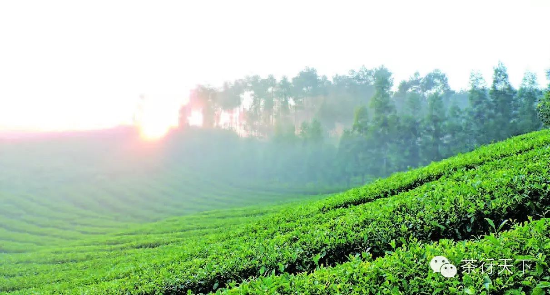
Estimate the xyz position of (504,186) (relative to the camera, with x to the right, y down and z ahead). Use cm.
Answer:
(364, 62, 529)

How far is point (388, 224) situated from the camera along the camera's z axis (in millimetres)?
5555

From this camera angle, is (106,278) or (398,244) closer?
(398,244)

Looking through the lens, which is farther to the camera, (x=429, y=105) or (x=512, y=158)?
(x=429, y=105)

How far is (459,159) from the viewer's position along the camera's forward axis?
32.9 ft

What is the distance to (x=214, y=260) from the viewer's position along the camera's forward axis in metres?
6.76

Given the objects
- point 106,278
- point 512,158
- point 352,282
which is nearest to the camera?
point 352,282

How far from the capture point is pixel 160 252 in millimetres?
13422

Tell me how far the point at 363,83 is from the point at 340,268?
251 ft

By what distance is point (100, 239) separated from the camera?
1989 cm

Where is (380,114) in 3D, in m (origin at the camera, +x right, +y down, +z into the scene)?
(14.79, -4.67, 46.69)

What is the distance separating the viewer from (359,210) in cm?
764

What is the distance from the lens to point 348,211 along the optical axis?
826 centimetres

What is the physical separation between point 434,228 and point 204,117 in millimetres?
67990

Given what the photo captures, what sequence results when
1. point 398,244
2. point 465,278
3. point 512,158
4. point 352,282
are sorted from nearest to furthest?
point 465,278
point 352,282
point 398,244
point 512,158

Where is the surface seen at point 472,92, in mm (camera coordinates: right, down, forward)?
(27878, -7723, 47125)

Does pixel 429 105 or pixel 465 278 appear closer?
pixel 465 278

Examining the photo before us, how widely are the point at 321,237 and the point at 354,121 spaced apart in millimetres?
45537

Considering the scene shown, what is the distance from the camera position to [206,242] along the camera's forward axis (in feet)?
38.2

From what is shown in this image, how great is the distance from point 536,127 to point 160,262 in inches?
1836

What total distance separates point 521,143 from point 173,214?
2859 centimetres

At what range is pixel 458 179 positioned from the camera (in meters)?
7.98

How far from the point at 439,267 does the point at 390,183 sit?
7.00 m
